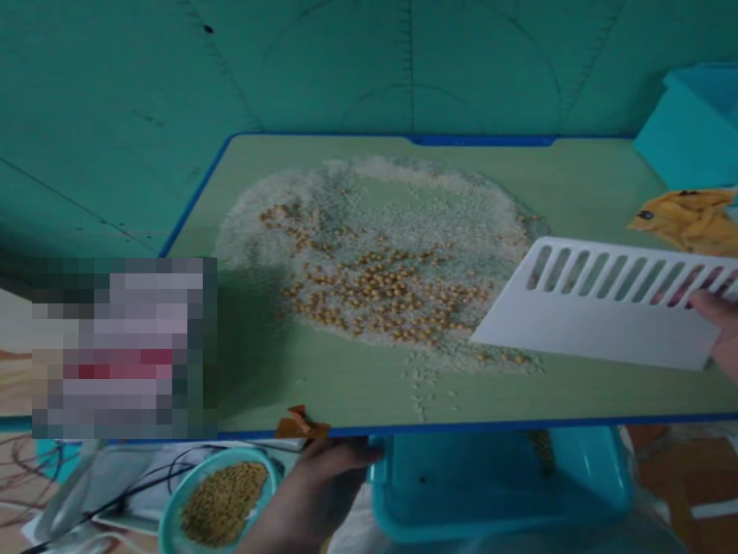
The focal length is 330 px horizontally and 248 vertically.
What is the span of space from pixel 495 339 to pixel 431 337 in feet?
0.159

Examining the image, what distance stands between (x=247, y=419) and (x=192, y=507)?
27.76 inches

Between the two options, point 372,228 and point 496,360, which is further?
point 372,228

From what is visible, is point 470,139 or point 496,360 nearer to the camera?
point 496,360

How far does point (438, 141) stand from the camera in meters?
0.415

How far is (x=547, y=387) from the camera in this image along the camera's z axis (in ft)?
0.708

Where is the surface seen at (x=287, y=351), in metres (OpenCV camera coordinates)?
(-0.059, 0.076, 0.267)

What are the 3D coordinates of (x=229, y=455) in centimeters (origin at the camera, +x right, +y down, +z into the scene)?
(-28.4, 50.6, 75.9)

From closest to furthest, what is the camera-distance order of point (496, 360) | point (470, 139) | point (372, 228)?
point (496, 360), point (372, 228), point (470, 139)

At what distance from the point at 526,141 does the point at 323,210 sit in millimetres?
292

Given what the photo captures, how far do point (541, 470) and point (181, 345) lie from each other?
35.2cm

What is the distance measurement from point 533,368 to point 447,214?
0.696 feet

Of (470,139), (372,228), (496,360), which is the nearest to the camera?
(496,360)

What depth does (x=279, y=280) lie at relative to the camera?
302mm

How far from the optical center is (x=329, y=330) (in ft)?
0.877

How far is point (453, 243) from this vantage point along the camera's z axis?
0.987 ft

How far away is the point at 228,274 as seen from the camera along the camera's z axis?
0.317m

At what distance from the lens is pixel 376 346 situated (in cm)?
25.4

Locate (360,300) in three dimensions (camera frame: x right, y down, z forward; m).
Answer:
(-0.005, 0.026, 0.270)

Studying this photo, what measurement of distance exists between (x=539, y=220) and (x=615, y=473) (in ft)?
0.960

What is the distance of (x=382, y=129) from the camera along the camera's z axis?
0.436 metres

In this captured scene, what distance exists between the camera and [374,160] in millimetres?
395
